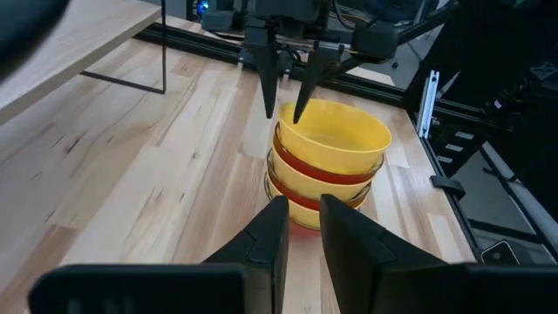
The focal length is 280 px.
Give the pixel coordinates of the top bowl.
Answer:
[336, 134]

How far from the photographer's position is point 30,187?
31.6cm

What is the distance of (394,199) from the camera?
44.6 cm

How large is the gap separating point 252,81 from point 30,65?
41.7cm

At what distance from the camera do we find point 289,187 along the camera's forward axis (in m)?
0.289

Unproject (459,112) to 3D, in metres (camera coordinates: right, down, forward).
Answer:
(0.447, -0.118, 0.703)

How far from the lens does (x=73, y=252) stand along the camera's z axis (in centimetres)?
27.7

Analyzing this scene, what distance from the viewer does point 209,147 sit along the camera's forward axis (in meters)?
0.432

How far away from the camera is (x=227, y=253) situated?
62 millimetres

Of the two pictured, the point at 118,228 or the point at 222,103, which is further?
the point at 222,103

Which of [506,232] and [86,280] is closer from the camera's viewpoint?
[86,280]

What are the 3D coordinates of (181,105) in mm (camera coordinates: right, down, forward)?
(-174, -94, 493)

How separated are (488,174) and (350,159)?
8.199ft

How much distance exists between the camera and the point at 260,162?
43.6 centimetres

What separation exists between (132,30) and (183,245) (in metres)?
0.268

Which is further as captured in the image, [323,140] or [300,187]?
[323,140]

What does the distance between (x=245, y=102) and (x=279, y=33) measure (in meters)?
0.282

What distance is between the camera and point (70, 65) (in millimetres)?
255
